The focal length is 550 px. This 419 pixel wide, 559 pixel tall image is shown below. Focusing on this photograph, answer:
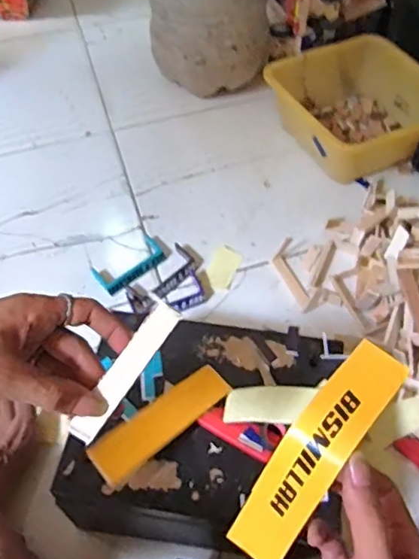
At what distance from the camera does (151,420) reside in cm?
56.7

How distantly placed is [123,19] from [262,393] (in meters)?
1.04

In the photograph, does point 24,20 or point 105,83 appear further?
point 24,20

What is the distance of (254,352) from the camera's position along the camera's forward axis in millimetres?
632

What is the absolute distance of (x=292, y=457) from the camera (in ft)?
1.25

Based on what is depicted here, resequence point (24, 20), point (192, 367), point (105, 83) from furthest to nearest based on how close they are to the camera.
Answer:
point (24, 20), point (105, 83), point (192, 367)

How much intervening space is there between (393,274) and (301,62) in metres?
0.46

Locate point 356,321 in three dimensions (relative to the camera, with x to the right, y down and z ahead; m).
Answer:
(0.208, 0.058, 0.784)

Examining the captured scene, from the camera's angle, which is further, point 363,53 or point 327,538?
point 363,53

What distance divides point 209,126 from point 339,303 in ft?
1.47

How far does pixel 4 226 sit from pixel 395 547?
0.78 m

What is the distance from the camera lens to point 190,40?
0.97 metres

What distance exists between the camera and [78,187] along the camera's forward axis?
0.97m

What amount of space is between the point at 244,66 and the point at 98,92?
0.31 meters

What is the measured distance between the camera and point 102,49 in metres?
1.21

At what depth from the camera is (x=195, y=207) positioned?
3.059ft

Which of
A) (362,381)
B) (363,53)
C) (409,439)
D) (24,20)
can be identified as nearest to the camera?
(362,381)

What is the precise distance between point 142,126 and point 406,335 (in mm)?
627

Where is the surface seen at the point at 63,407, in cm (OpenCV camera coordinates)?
(-9.3, 8.1, 37.0)

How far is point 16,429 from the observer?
68.0 centimetres

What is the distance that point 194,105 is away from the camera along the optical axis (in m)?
1.07

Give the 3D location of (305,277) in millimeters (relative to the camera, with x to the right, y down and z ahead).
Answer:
(147, -5, 843)
